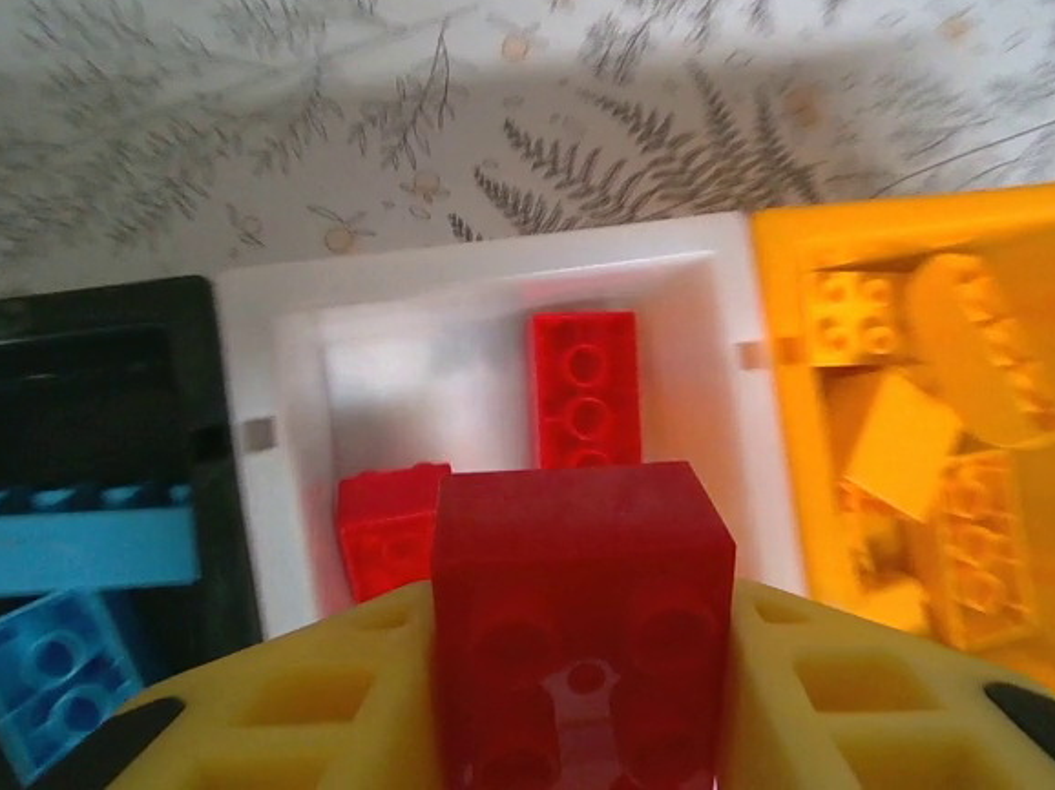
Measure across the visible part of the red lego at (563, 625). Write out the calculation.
Real span ~ 3.2 cm
Endpoints: (437, 625), (727, 625)
Apparent span = 727 - 437 = 290 px
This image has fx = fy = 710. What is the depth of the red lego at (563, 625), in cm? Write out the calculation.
Depth = focal length * real span / apparent span = 710 * 3.2 / 290 = 7.8 cm
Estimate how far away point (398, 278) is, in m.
0.155
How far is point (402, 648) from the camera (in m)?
0.072
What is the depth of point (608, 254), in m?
0.166
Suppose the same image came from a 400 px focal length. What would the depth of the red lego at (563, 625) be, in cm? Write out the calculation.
Depth = focal length * real span / apparent span = 400 * 3.2 / 290 = 4.4 cm
